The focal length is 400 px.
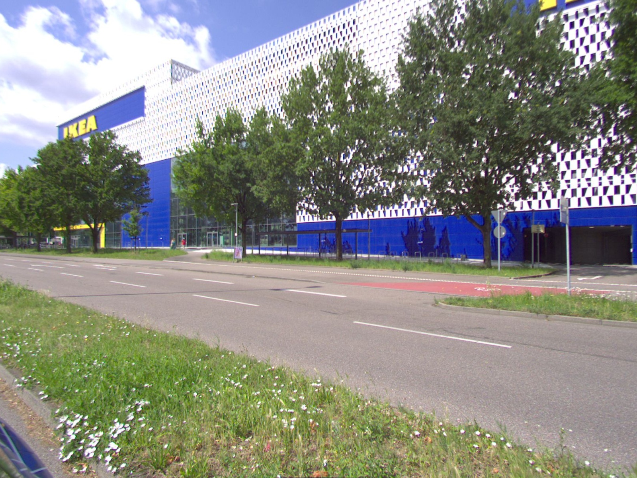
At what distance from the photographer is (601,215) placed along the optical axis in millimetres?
31536

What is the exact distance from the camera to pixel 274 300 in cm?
1133

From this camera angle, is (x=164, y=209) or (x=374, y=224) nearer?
(x=374, y=224)

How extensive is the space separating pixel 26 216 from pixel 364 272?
5052 cm

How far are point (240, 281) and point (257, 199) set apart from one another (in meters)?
15.7

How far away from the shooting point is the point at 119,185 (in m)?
53.3

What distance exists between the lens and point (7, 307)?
772cm

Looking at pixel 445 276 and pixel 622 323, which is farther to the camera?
pixel 445 276

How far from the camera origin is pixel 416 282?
17.7m

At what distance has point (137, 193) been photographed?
49.7 meters

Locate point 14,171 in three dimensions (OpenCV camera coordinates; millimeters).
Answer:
(-54270, -11720, 71295)

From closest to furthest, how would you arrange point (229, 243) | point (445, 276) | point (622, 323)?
point (622, 323), point (445, 276), point (229, 243)

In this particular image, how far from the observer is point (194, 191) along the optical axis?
34035 mm

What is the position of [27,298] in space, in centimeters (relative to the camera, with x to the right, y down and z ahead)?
(-652, 129, 895)

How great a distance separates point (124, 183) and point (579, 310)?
50.5 meters

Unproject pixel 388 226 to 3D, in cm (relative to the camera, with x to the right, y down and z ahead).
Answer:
(762, -127, 4301)

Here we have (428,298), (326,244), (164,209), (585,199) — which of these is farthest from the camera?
(164,209)

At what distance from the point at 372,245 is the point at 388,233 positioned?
247 cm

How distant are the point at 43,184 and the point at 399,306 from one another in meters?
49.7

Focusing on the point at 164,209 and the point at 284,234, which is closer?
the point at 284,234

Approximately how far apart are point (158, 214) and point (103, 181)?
20716 millimetres

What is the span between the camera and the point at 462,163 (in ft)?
68.1

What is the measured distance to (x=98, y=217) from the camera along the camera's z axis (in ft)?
167
